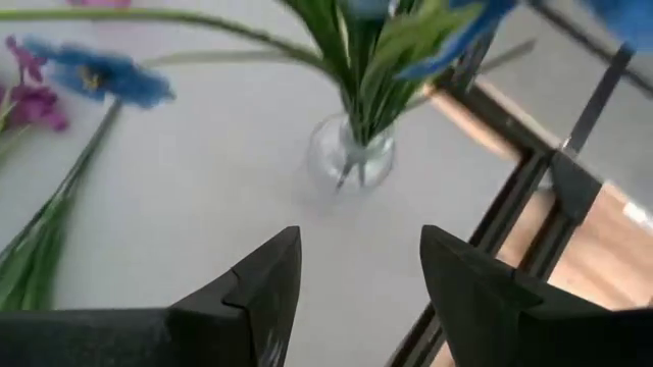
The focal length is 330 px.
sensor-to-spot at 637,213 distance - 35.5cm
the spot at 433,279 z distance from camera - 9.4cm
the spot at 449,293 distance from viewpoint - 8.4cm
